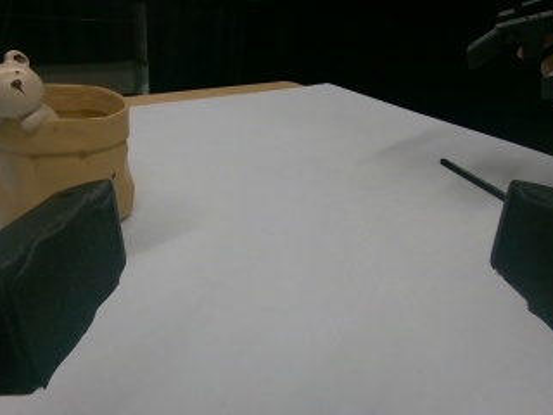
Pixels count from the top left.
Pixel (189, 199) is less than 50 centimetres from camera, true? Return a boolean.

True

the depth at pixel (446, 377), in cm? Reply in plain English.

Pixel (446, 377) sits about 18 centimetres away.

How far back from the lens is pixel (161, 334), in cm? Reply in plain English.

Roughly 18 centimetres.

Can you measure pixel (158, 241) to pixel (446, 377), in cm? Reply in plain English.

It comes to 18 centimetres.

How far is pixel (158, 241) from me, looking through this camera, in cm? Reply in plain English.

24 centimetres, roughly.

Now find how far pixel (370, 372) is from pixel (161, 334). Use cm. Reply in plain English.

They're about 10 centimetres apart.

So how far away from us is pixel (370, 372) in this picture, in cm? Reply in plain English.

Close to 18 centimetres.

